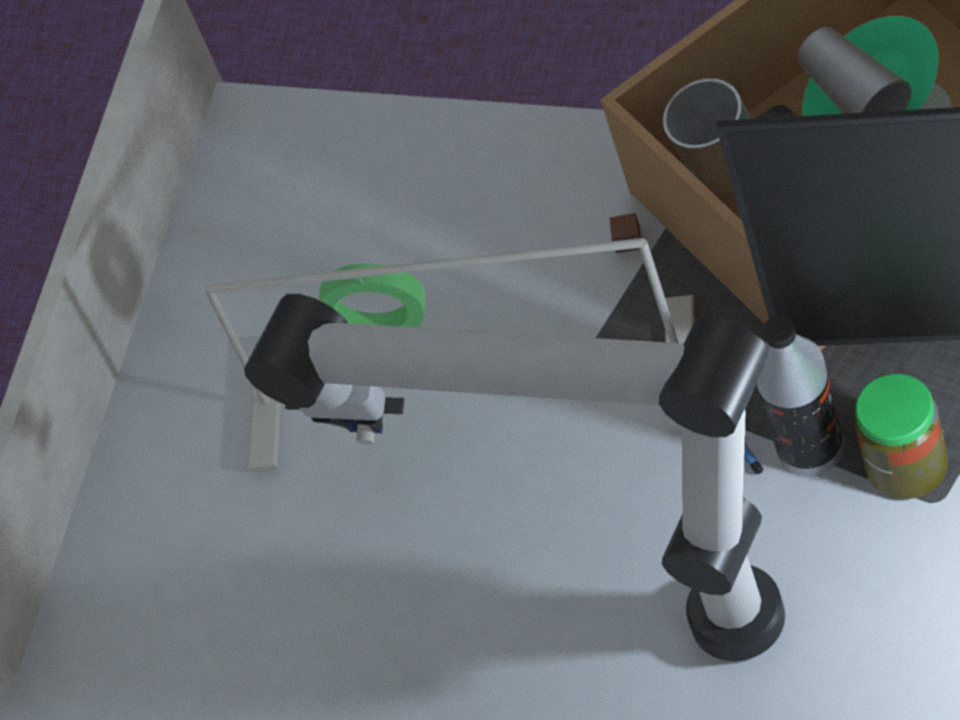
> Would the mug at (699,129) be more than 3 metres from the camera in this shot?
yes
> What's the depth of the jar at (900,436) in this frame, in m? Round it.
3.5 metres
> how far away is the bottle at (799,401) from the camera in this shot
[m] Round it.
3.5 metres
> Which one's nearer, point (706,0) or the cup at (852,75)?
the cup at (852,75)
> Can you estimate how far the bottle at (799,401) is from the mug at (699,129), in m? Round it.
0.4 metres
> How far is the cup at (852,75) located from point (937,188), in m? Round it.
0.4 metres
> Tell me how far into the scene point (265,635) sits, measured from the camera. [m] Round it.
3.7 metres
